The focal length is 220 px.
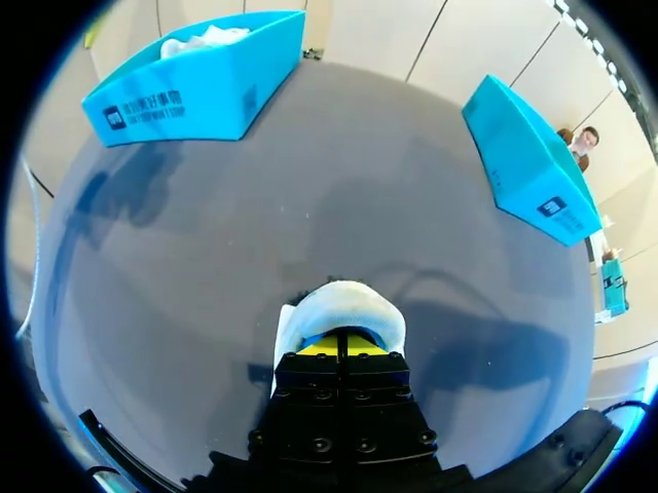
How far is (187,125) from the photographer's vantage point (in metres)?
0.199

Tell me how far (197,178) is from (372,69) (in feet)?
1.520

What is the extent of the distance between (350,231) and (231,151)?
0.607 ft

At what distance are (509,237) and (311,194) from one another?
316 millimetres

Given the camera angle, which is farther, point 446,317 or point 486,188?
point 486,188

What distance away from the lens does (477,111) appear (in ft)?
1.093

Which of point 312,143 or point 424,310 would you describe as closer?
point 424,310

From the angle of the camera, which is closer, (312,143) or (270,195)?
(270,195)

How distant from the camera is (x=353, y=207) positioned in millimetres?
234

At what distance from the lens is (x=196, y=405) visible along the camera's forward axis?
0.134 meters

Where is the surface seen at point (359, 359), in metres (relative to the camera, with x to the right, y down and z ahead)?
(0.007, 0.045, 0.083)

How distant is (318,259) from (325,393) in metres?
0.148

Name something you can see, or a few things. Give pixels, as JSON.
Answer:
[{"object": "white heel collar", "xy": [339, 306]}, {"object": "shoebox", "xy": [196, 92]}]

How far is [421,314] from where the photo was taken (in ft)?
0.688

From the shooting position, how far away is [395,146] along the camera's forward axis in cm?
28.5

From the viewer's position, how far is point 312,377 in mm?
72

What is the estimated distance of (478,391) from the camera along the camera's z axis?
190mm

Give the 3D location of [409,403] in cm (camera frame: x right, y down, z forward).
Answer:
(2.3, 5.4, 6.1)
